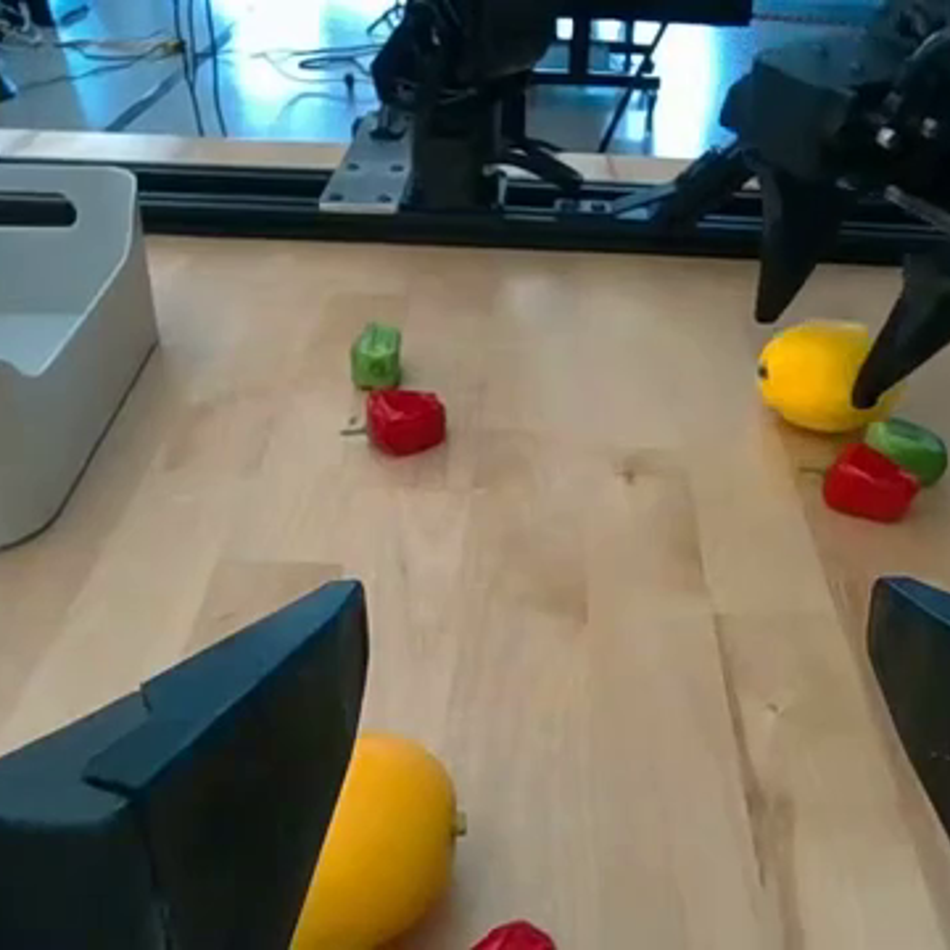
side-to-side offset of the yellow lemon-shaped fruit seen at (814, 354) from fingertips 11.1 centimeters to the right to line up with the yellow lemon-shaped fruit seen at (814, 354).
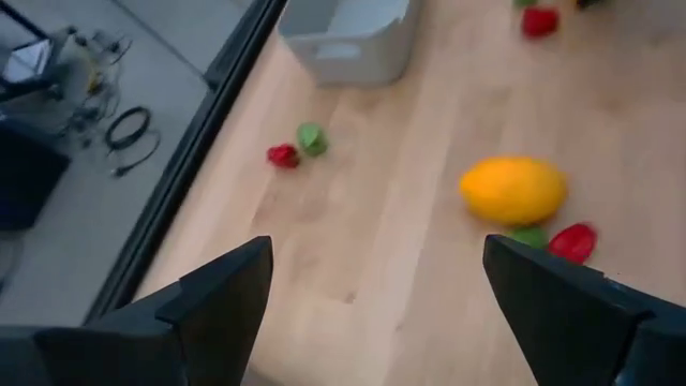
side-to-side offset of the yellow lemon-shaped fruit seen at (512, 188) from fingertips 11.4 centimeters to the right to line up with the yellow lemon-shaped fruit seen at (512, 188).
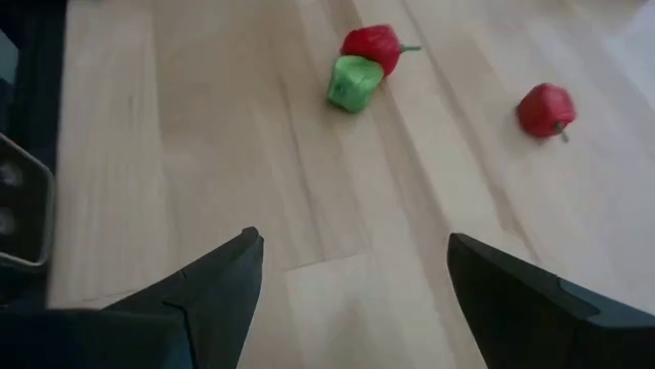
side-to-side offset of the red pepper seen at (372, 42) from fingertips 1.5 centimeters to the right to line up with the red pepper seen at (372, 42).
